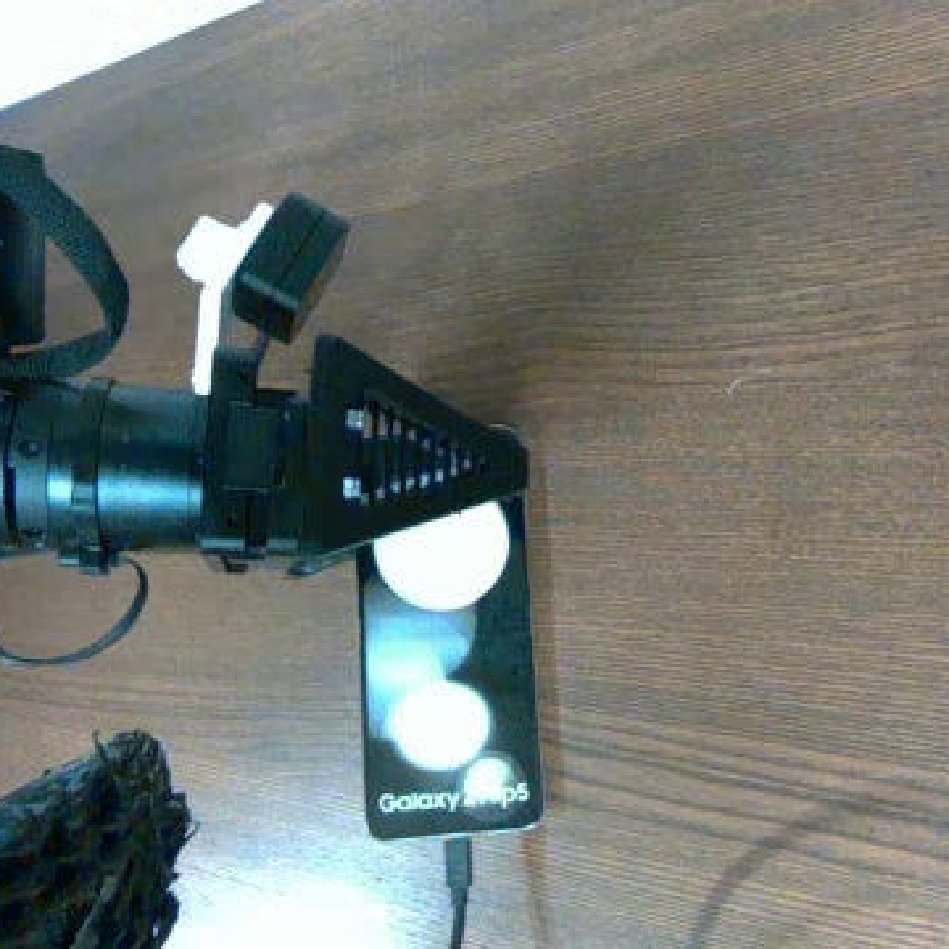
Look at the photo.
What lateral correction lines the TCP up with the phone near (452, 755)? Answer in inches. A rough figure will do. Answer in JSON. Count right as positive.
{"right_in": -2}
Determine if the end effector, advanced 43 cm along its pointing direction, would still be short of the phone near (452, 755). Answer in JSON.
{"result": false}
